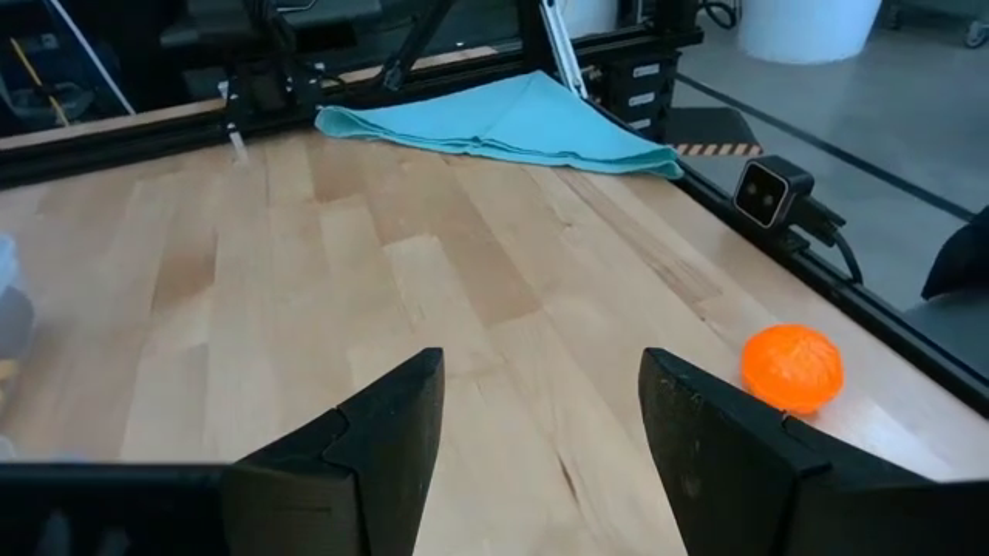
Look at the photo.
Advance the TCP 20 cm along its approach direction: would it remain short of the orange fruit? Nope
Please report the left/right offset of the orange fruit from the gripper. Right: 15.2 cm
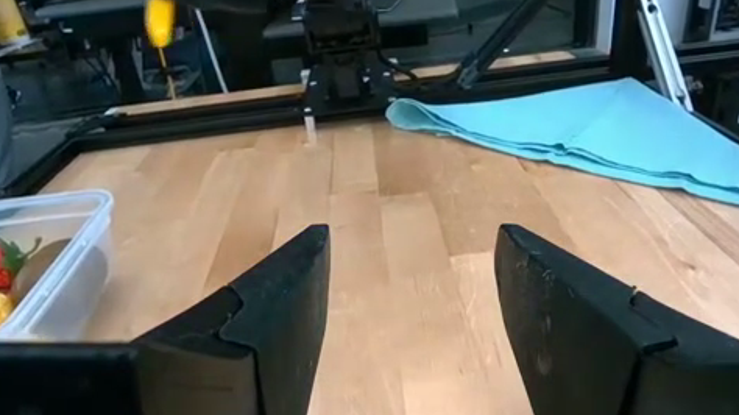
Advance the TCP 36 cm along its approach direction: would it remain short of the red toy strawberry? Nope
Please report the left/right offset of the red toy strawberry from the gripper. Left: 27.4 cm
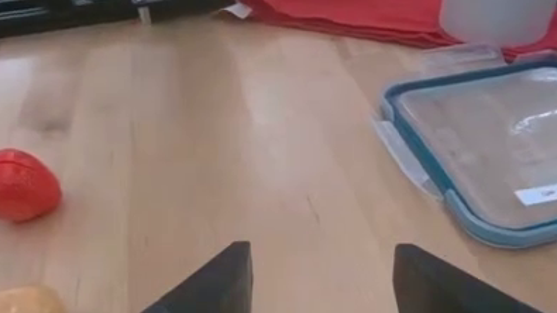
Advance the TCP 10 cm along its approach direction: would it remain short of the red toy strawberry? Yep
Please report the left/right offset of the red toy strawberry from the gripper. Left: 17.3 cm
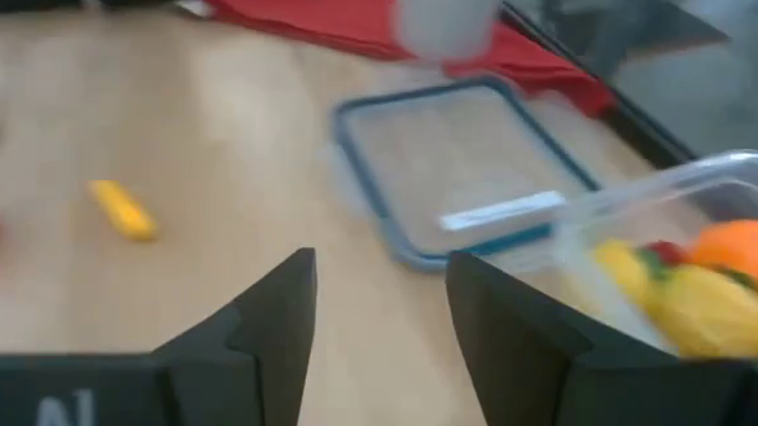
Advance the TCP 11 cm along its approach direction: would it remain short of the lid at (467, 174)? Yep
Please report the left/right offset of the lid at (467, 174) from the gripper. Right: 7.9 cm
